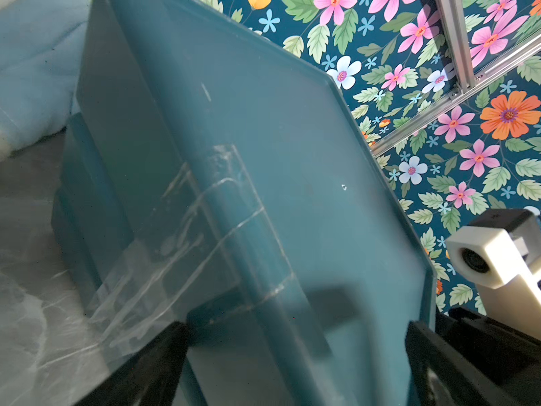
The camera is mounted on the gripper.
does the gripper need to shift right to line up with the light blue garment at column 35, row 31 No.
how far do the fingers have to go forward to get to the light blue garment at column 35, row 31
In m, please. 0.159
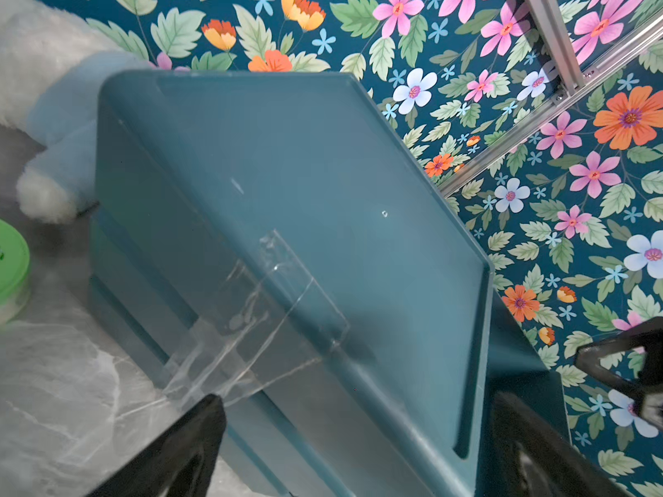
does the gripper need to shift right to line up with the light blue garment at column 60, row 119 No.
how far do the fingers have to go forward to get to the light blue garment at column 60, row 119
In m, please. 0.183
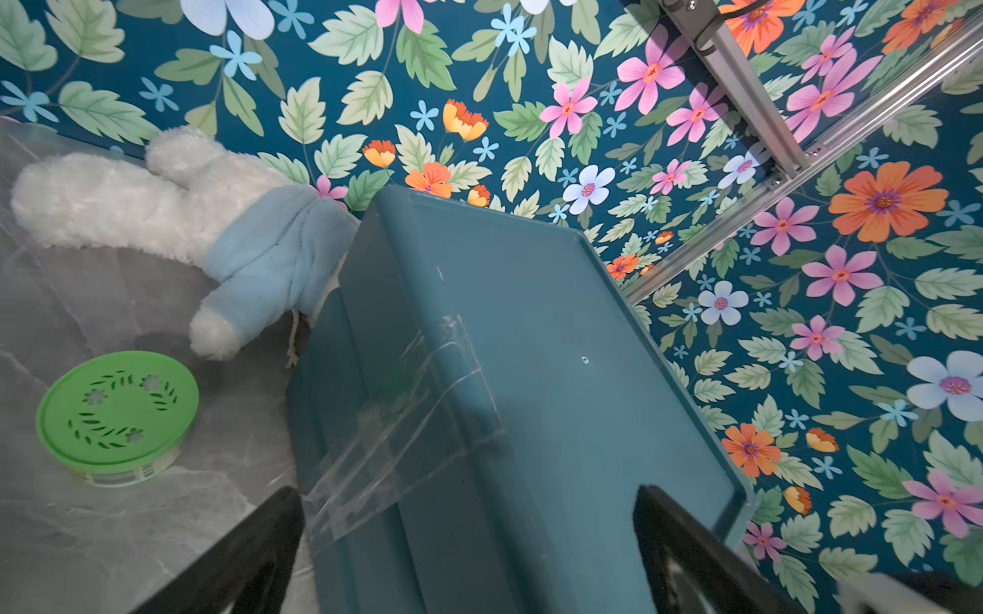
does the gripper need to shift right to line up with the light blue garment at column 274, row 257 No.
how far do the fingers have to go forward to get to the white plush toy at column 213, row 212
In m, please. 0.216
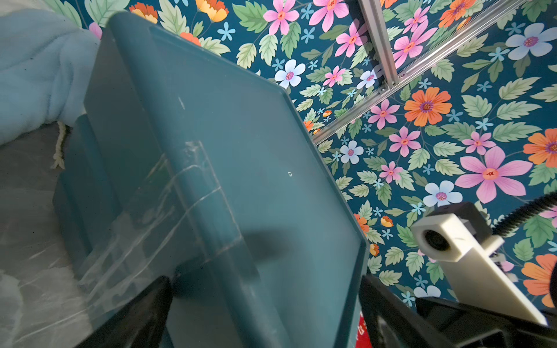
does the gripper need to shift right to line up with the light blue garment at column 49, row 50 No.
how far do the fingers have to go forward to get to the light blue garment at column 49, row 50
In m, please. 0.165
